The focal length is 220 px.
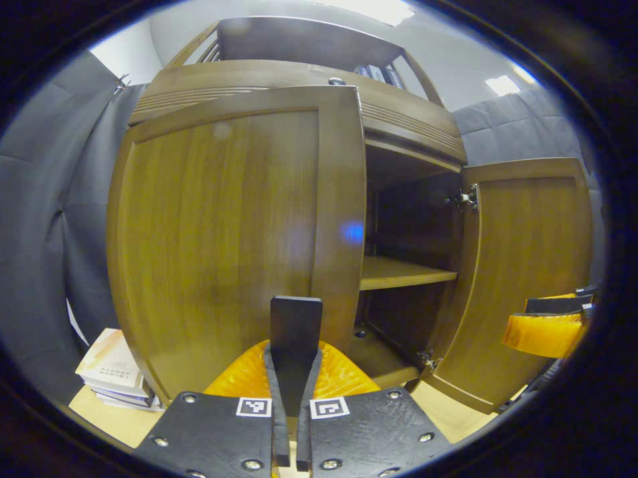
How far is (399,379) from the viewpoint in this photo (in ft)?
1.220

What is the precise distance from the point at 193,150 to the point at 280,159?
3.60 inches

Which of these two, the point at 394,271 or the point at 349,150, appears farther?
the point at 394,271

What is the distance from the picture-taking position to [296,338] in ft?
0.366

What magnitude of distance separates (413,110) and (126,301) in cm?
55.8

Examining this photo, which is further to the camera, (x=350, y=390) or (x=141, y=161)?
(x=141, y=161)

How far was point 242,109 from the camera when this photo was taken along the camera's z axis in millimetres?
155

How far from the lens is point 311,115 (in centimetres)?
15.8

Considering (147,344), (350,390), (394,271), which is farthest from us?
(394,271)

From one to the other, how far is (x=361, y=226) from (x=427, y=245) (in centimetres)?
36.3

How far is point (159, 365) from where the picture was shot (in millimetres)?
181

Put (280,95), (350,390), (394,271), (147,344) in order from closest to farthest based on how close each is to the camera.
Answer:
(350,390) < (280,95) < (147,344) < (394,271)

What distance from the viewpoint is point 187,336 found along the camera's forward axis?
0.579 feet

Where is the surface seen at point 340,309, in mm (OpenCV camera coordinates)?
(18, 63, 160)

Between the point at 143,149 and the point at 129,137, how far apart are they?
4.4cm

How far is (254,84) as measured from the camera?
214 millimetres

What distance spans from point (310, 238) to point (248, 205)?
6.0cm

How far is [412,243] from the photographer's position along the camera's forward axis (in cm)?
50.1

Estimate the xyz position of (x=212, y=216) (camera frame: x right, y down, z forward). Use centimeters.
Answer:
(-9.2, -2.3, 16.7)

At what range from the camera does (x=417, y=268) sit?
0.408 meters

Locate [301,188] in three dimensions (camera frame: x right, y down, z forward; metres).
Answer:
(-0.013, -0.046, 0.164)

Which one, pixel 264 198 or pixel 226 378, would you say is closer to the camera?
pixel 226 378

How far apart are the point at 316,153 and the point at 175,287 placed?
0.646 feet
